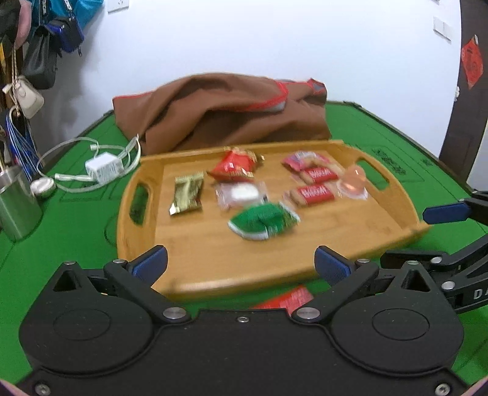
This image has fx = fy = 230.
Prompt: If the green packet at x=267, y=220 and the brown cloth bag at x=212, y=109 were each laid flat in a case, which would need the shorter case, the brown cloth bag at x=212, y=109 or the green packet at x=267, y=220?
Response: The green packet.

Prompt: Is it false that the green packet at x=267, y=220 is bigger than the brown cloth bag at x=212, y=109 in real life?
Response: Yes.

